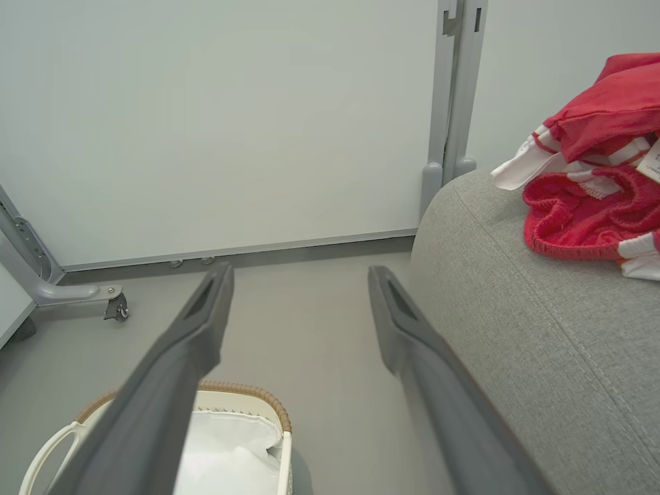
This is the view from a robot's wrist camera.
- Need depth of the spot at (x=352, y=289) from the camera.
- 80.0 cm.
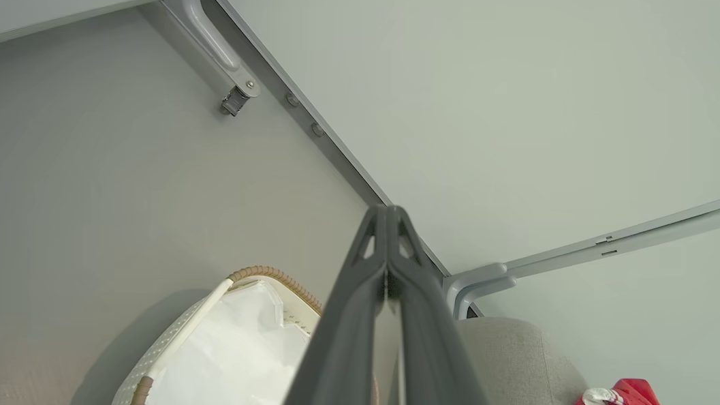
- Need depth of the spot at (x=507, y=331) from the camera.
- 66.1 cm.
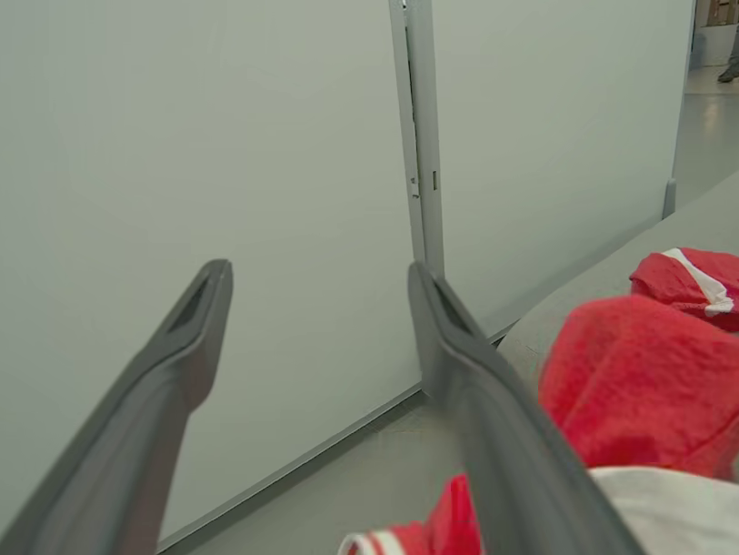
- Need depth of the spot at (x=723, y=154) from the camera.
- 226.8 cm.
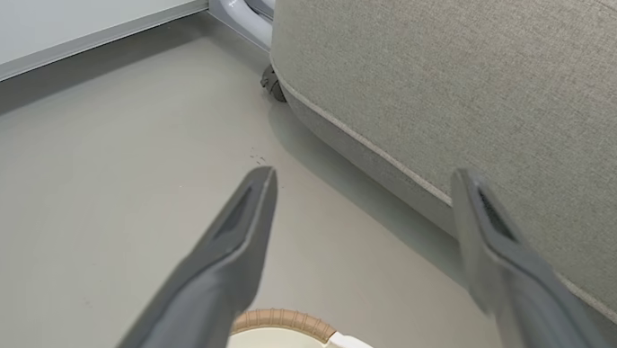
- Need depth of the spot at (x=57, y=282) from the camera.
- 46.2 cm.
